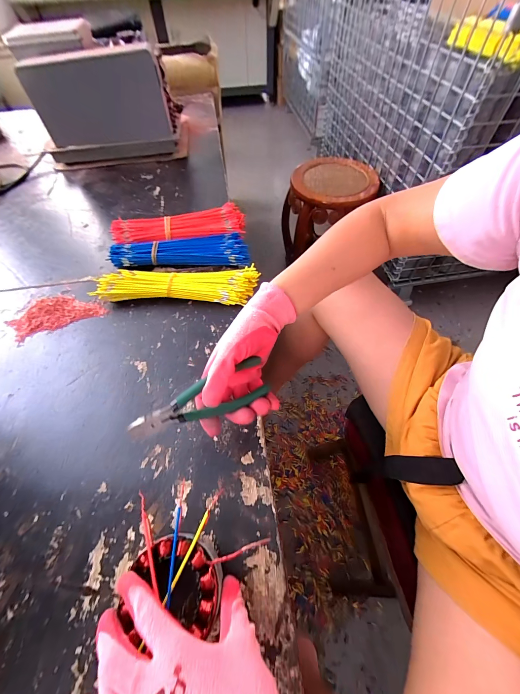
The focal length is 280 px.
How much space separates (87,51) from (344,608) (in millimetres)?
1394

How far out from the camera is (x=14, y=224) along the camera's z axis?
0.61 m

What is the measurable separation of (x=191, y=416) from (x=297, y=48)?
2.38 m

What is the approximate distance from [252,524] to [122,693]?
0.14m

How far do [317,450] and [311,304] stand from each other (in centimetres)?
65.3

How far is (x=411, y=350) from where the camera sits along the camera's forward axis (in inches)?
17.48

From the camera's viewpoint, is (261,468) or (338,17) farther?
(338,17)

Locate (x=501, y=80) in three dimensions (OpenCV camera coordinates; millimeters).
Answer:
(519, -570, 595)

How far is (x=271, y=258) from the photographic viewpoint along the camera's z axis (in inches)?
53.38

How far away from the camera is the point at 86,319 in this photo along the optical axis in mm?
457

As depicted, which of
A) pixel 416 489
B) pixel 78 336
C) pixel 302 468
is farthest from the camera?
pixel 302 468

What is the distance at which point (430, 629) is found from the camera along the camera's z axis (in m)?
0.30

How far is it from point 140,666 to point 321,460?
0.72 metres

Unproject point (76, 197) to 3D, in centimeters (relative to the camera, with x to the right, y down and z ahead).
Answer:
(-44.0, -35.9, 66.6)

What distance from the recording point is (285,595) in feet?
0.86

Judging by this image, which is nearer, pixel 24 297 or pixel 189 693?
pixel 189 693

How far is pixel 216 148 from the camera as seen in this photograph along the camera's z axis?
30.23 inches

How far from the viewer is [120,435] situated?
1.170 ft

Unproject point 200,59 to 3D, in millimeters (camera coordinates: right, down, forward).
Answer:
(-202, -973, 942)

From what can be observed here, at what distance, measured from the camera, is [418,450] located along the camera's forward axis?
36.5 cm

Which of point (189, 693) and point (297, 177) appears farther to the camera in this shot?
point (297, 177)

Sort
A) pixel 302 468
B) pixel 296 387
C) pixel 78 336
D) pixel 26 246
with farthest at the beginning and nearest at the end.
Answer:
pixel 296 387 → pixel 302 468 → pixel 26 246 → pixel 78 336

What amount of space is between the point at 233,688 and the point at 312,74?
2179 millimetres
